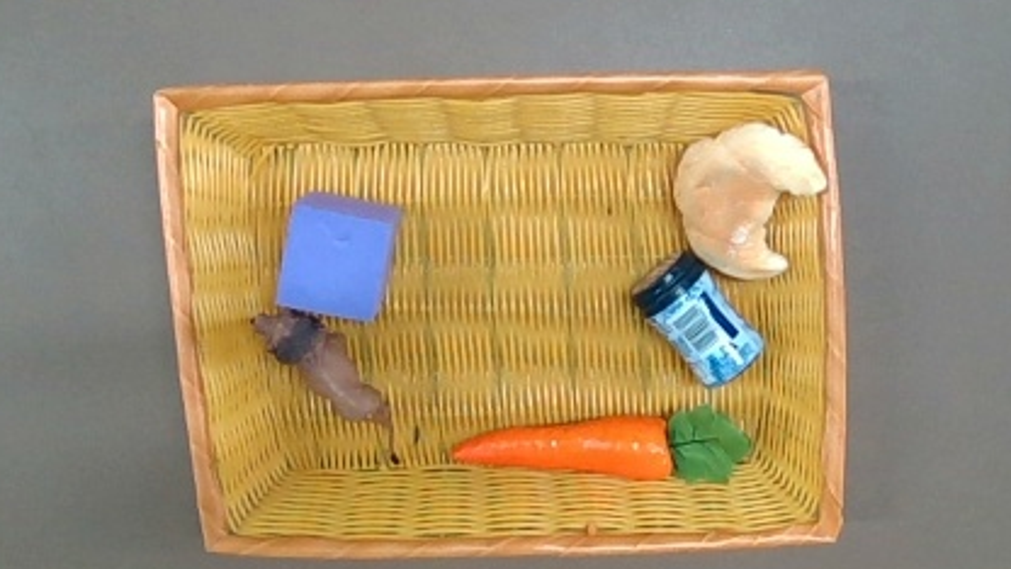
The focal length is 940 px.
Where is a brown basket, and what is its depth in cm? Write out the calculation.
Location: (531, 183)
Opposite edges: (175, 325), (841, 308)
Size in pixels = sqrt((841 - 175)^2 + (325 - 308)^2) = 666 px
True size ≈ 39.6 cm
Distance from the camera = focal length * true size / size in pixels = 940 * 39.6 / 666 = 55.9 cm
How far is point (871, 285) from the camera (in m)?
0.618
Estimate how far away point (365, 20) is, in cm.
60.1
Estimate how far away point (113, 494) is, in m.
0.636
